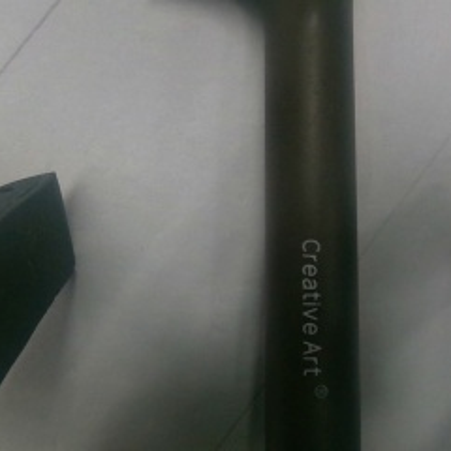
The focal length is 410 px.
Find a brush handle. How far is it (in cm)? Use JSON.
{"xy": [309, 226], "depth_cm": 7.9}
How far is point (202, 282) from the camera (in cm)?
9.4
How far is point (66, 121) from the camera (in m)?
0.09
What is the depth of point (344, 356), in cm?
7.6
